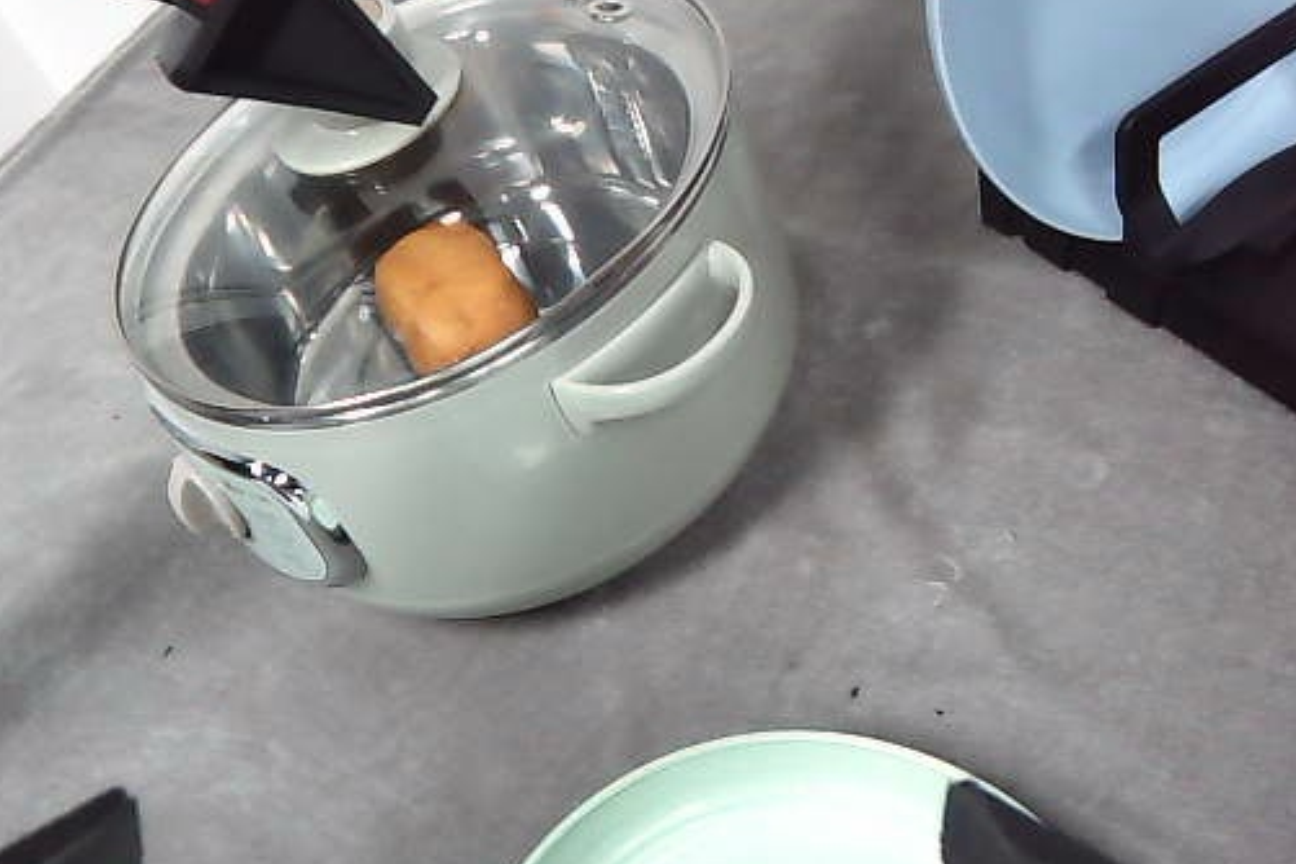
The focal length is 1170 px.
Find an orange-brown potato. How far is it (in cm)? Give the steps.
Pixel: (448, 293)
Edges: (388, 325), (500, 260)
Size in pixels = √((500 − 388)² + (325 − 260)²) = 129 px
Physical size ≈ 5.0 cm
Depth = focal length × physical size / size in pixels = 1170 × 5.0 / 129 = 45.3 cm
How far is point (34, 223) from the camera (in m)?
0.80
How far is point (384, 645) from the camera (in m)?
0.48
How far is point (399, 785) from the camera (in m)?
0.44
